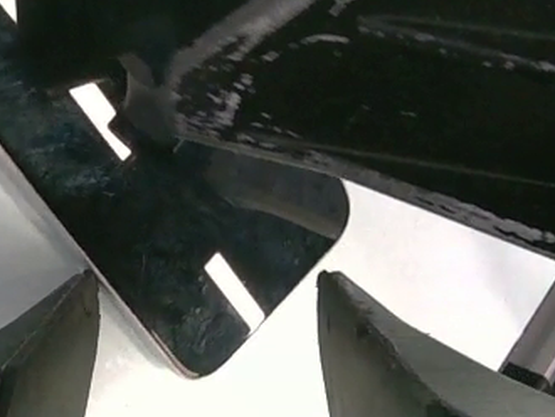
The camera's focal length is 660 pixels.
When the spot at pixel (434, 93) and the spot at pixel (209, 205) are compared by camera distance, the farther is the spot at pixel (209, 205).
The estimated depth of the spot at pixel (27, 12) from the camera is 122 millimetres.
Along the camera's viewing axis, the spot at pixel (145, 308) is 156 millimetres out.
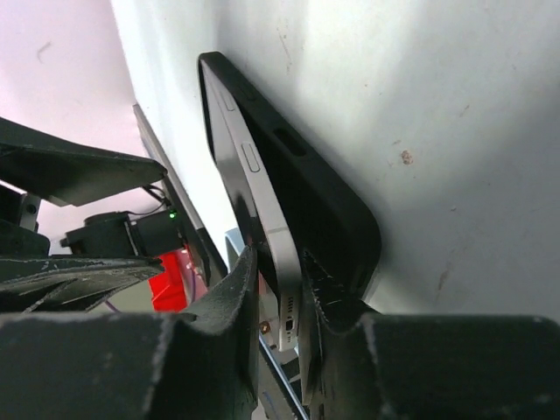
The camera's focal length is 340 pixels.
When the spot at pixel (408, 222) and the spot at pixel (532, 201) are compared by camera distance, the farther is the spot at pixel (408, 222).
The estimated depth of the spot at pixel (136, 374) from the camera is 31 millimetres.
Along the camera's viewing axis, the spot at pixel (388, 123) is 98 millimetres out.
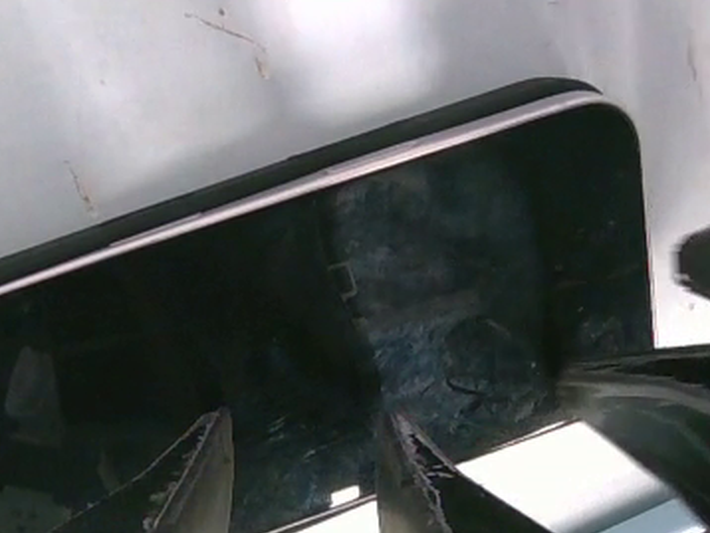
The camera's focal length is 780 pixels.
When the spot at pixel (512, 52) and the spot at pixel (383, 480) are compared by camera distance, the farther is the spot at pixel (512, 52).
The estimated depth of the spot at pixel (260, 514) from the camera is 161 millimetres.
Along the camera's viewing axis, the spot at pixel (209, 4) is 141 millimetres out.
